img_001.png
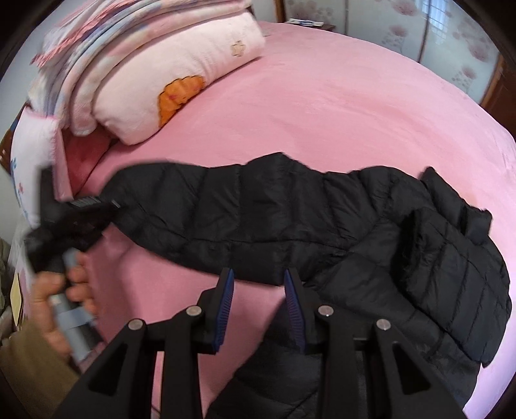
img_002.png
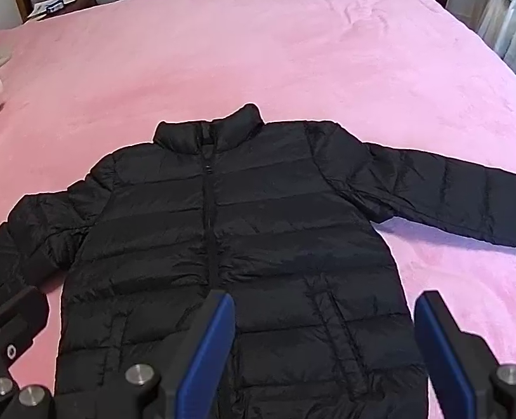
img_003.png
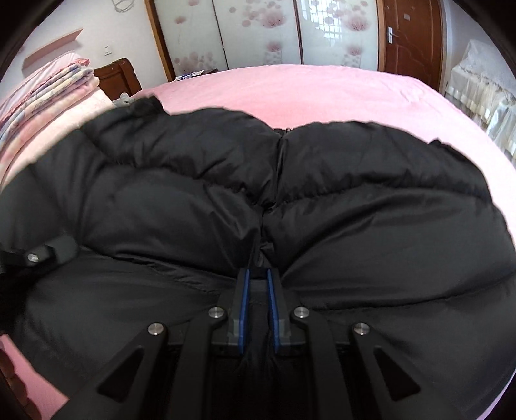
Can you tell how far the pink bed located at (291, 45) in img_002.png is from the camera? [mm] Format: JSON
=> {"result_mm": 980}
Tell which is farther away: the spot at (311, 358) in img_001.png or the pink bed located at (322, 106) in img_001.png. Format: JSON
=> {"result": "pink bed located at (322, 106) in img_001.png"}
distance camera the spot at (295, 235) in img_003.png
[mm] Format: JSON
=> {"result_mm": 130}
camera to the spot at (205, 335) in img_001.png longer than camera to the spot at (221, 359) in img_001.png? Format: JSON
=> {"result": false}
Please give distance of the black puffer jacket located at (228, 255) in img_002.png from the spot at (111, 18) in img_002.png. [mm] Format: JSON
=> {"result_mm": 1241}
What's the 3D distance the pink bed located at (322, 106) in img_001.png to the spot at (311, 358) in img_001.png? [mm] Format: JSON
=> {"result_mm": 527}
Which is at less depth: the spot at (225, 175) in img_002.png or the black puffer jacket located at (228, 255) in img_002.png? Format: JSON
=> {"result": "black puffer jacket located at (228, 255) in img_002.png"}
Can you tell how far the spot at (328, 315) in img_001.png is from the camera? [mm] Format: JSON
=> {"result_mm": 73}
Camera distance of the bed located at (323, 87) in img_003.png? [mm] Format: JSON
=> {"result_mm": 537}
